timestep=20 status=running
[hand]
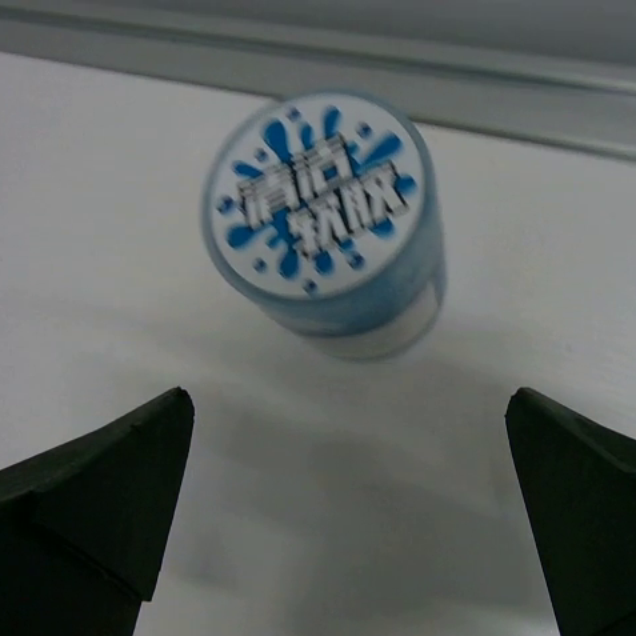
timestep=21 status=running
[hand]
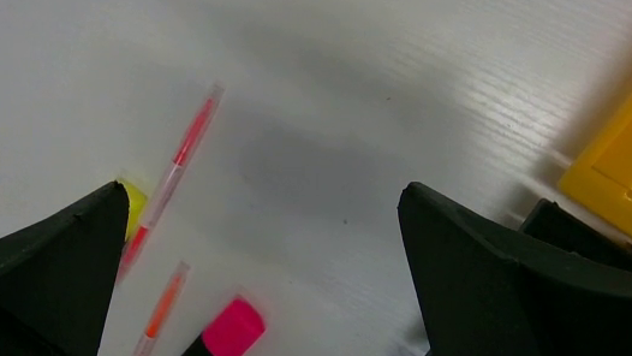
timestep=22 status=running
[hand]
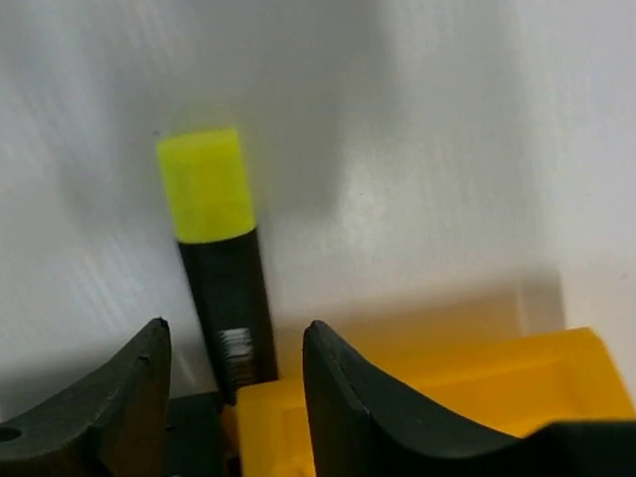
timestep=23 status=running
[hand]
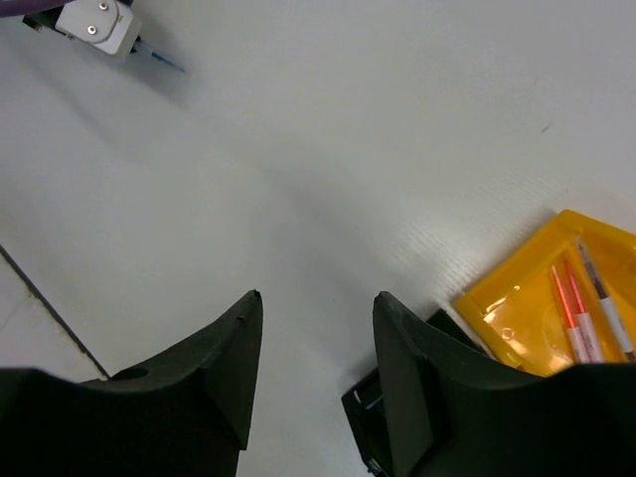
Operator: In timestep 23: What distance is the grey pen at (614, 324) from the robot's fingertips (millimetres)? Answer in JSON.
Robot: {"value_mm": 287}
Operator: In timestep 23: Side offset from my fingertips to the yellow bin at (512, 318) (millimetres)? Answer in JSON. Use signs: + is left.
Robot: {"left_mm": -166}
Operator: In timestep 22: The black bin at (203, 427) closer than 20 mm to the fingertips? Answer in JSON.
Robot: {"value": false}
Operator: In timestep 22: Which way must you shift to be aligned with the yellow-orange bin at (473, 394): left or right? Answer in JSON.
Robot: {"value": "right"}
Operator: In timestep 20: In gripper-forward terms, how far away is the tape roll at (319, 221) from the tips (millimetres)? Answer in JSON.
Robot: {"value_mm": 37}
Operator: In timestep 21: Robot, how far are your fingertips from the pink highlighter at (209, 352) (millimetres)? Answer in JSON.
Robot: {"value_mm": 181}
